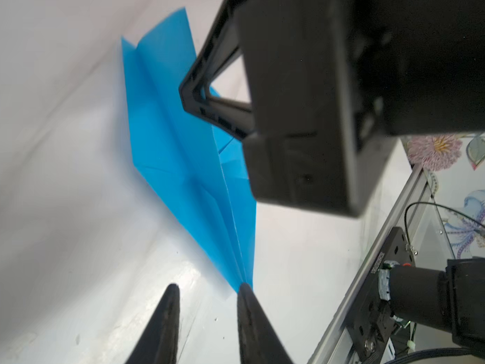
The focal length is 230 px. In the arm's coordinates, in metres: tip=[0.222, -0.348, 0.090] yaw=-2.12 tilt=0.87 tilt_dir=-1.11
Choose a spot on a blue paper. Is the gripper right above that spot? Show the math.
Blue paper: at (185, 174)
Spot straight below the gripper: (143, 270)
Offset right in the picture ≈ 0.027 m
Offset up in the picture ≈ 0.065 m
Picture right, in the arm's axes = (cos(yaw), sin(yaw)) = (cos(-2.12), sin(-2.12)) = (-0.522, -0.853)
Picture up, in the arm's axes = (-sin(yaw), cos(yaw)) = (0.853, -0.522)
Move = offset right × picture right + offset up × picture up = 0.027 × (-0.522, -0.853) + 0.065 × (0.853, -0.522) = (0.041, -0.057) m
Goal = tip + move = (0.222, -0.348) + (0.041, -0.057) = (0.263, -0.405) m
Length of the move = √(0.041² + (-0.057)²) = 0.070 m
Lined up (within 0.02 m)? 0.070 ≥ 0.02, so no
